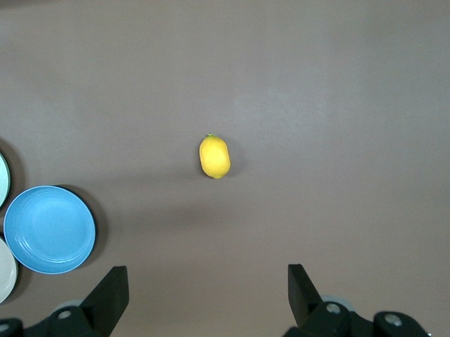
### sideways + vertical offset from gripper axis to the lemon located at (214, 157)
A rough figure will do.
Left: 1 centimeter / up: 4 centimeters.

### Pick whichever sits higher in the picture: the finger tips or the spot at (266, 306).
The finger tips are higher in the picture.

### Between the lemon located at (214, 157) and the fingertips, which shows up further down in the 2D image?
In the 2D image, the fingertips appear further down.

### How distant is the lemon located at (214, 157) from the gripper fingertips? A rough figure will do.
37 centimeters.

